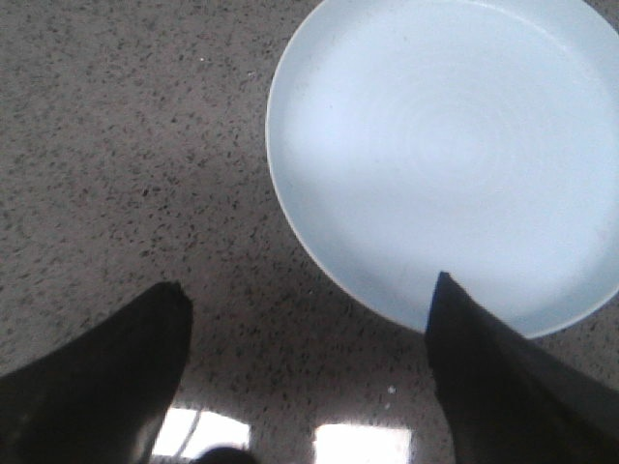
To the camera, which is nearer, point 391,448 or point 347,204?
point 391,448

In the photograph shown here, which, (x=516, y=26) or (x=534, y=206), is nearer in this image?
(x=534, y=206)

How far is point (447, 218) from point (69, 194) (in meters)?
0.180

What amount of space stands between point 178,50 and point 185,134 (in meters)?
0.048

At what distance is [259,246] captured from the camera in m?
0.223

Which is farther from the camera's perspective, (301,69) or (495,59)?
(495,59)

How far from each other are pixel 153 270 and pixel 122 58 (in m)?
0.112

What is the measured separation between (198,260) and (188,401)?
0.199 feet

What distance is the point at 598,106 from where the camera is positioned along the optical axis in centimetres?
24.7

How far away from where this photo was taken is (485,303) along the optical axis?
0.219 meters

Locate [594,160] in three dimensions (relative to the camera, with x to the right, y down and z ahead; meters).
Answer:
(0.143, -0.025, 0.241)

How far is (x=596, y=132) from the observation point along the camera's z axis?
0.803ft

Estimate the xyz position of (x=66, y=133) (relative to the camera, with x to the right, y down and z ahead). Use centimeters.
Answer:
(-11.9, -3.7, 23.3)

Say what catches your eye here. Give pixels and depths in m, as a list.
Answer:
- plate [455, 144]: 0.240 m

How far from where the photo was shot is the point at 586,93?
0.248 m

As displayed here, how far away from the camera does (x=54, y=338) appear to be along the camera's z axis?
208mm

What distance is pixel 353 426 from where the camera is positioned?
0.204m

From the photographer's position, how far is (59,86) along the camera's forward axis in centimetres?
24.0
